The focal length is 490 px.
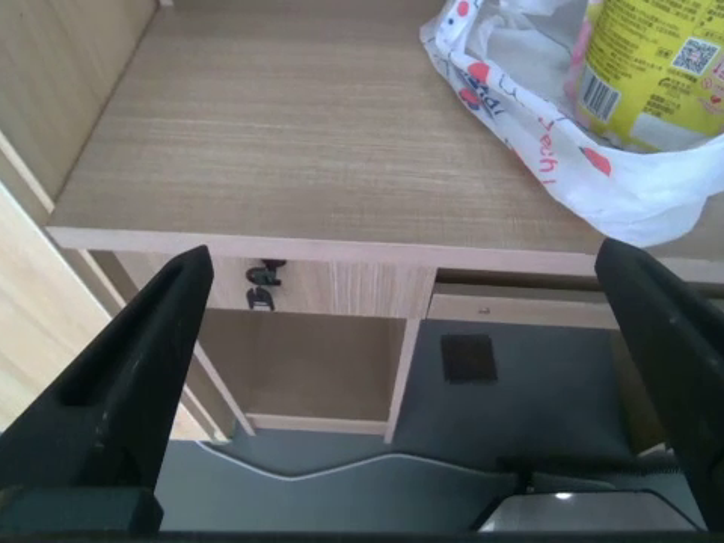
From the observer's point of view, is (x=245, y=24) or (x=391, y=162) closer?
(x=391, y=162)

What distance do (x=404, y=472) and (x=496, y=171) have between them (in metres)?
0.737

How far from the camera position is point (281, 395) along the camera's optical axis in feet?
3.048

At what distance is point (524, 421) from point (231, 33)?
36.07 inches

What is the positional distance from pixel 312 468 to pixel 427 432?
0.816 ft

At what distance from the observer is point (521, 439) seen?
1.024m

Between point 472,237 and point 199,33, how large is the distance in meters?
0.381

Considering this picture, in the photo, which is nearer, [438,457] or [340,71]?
[340,71]

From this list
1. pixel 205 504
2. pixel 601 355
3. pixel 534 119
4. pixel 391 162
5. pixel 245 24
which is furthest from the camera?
pixel 601 355

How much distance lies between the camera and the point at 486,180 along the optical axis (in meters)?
0.432

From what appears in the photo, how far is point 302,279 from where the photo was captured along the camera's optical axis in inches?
18.08

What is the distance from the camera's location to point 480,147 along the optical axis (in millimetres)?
455

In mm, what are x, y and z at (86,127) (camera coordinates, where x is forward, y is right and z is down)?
(440, -249, -130)

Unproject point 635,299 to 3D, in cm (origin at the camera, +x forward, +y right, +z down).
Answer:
(11.1, 6.2, 0.6)

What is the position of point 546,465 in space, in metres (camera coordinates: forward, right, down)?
(0.998, 0.381, 0.399)

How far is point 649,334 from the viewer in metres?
0.105

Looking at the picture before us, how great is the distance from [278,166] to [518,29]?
319 millimetres

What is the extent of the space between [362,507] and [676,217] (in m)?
0.798

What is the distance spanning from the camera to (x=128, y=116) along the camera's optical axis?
460mm

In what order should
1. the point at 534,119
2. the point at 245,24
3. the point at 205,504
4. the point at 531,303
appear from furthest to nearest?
the point at 205,504 → the point at 245,24 → the point at 531,303 → the point at 534,119

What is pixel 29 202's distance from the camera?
1.252ft

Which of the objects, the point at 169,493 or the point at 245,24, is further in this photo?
the point at 169,493

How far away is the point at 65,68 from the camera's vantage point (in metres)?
0.406
